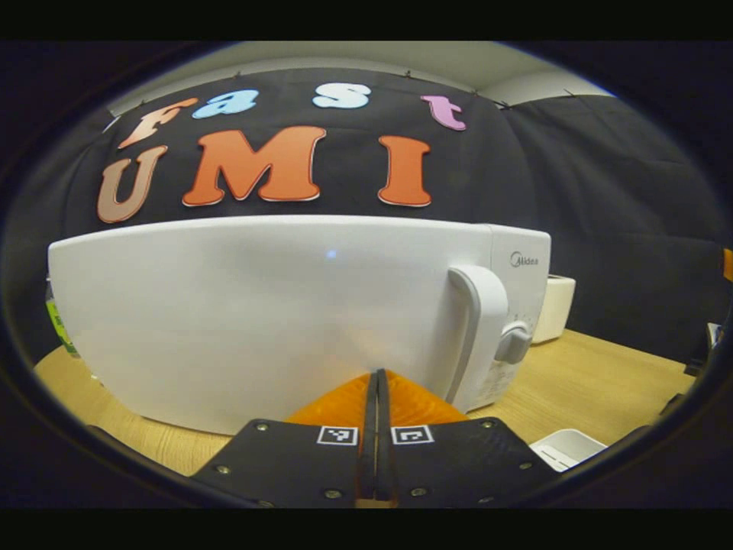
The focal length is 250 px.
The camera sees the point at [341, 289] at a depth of 13 centimeters.
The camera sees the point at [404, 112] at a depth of 64 centimeters.
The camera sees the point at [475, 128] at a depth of 72 centimeters.
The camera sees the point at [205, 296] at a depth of 11 centimeters.
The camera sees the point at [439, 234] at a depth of 14 centimeters.
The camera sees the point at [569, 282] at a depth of 32 centimeters.
